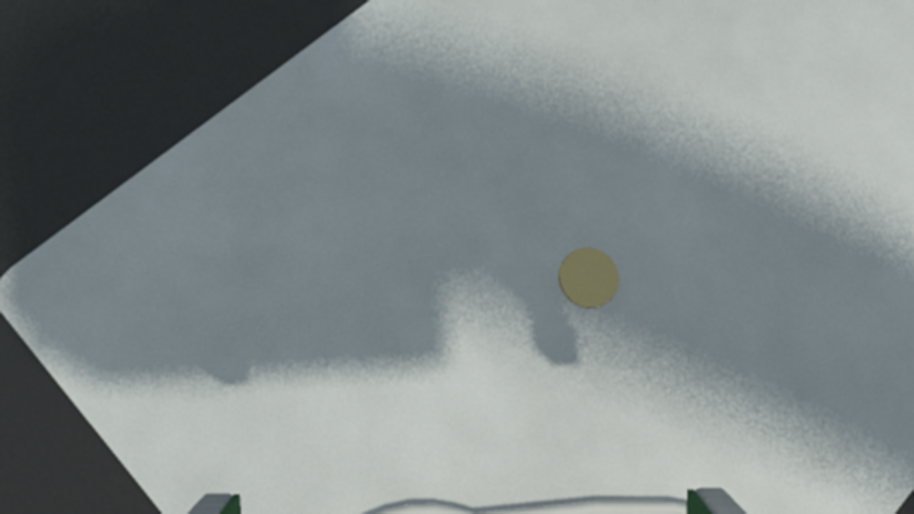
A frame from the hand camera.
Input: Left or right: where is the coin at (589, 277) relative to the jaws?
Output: Right.
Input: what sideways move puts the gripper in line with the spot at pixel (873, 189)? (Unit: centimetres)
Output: 16.3 cm to the right.
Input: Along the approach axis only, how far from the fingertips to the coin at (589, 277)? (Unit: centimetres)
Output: 8.1 cm.
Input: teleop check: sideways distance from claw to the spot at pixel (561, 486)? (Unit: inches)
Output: 1.3 in to the right.
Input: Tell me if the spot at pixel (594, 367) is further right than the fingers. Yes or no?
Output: Yes.
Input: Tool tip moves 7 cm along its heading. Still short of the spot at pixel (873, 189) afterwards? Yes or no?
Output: Yes.
